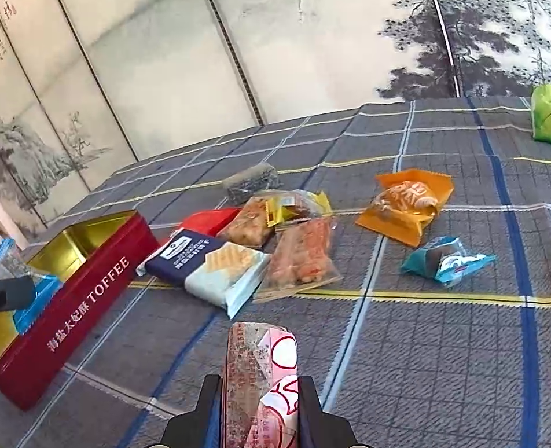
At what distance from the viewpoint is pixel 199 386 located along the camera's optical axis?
0.193 m

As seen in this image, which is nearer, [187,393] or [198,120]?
[187,393]

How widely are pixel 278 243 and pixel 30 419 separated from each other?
253 mm

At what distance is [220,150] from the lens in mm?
682

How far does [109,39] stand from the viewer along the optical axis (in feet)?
2.984

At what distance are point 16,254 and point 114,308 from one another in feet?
0.463

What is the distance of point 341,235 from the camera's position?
28.9 centimetres

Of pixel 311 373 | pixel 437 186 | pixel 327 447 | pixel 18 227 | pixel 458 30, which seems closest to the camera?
pixel 327 447

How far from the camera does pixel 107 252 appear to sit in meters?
0.319

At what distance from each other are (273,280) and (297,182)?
0.198 meters

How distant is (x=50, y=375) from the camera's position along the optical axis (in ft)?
0.794

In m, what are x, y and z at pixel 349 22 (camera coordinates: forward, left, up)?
(0.683, -0.163, 0.450)

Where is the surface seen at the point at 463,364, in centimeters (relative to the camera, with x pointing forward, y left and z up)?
(15.2, -9.7, -6.6)

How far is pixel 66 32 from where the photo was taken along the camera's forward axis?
93.8 centimetres

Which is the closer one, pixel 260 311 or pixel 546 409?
pixel 546 409

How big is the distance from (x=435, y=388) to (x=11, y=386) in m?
0.304

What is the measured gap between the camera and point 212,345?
0.728 feet

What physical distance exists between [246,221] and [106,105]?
101.6cm

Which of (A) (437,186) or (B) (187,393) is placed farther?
(A) (437,186)

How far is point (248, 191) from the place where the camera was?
0.409 m

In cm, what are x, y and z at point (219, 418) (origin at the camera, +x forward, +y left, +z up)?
(9.4, 1.7, -5.8)

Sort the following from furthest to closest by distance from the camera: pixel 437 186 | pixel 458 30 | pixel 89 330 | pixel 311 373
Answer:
pixel 458 30 > pixel 89 330 > pixel 437 186 > pixel 311 373

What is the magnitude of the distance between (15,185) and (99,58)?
1.119 m
